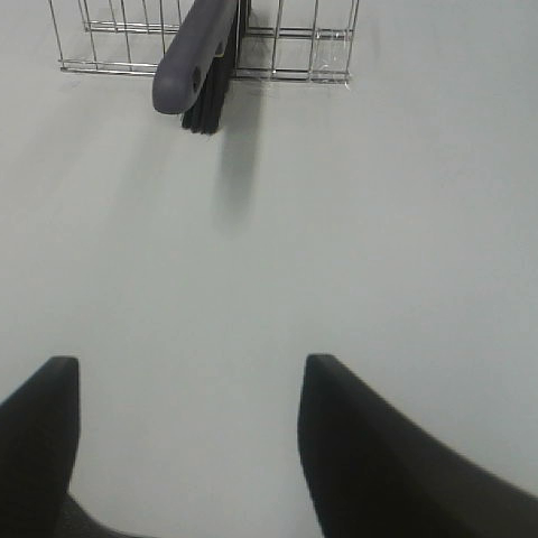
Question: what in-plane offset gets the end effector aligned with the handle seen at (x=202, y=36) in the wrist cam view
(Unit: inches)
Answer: 0.6 inches right, 2.8 inches up.

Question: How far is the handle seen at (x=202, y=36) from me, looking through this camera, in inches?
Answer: 15.2 inches.

